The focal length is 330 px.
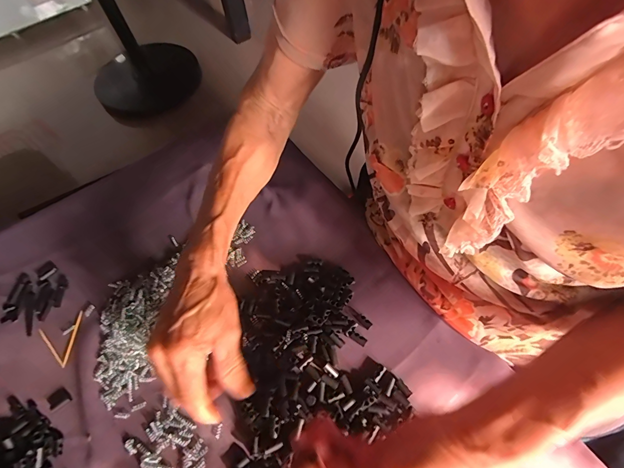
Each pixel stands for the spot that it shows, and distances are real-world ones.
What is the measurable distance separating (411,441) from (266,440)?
0.150 meters

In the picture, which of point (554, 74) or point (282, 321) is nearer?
point (554, 74)

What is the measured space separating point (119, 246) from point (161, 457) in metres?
0.254

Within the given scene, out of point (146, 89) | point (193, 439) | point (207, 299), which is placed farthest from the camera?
point (146, 89)

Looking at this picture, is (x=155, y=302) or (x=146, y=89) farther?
(x=146, y=89)

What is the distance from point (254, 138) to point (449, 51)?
21.9cm

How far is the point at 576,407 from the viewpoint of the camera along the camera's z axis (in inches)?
9.08

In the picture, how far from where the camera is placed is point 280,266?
41.7 centimetres

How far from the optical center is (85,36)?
161.7 cm

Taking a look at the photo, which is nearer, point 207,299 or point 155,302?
point 207,299

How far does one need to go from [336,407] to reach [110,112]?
1.343 m

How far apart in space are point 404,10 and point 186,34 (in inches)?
72.90

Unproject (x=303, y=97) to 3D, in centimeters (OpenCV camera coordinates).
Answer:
(-1.0, -15.1, 36.8)

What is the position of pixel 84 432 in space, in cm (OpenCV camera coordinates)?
(-22.6, 19.6, 33.2)

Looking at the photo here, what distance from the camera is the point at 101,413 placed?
34.2cm

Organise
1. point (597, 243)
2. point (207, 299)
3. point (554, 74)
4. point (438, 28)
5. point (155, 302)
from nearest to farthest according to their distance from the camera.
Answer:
point (554, 74)
point (438, 28)
point (597, 243)
point (207, 299)
point (155, 302)

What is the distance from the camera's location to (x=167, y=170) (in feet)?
1.660

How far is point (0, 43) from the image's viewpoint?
141.5cm

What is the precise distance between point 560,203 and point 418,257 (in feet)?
0.531

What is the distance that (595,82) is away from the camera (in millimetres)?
142

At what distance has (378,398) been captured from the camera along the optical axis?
330mm

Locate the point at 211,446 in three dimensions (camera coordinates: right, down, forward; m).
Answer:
(-0.098, 0.206, 0.325)

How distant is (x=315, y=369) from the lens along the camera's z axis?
1.149 feet
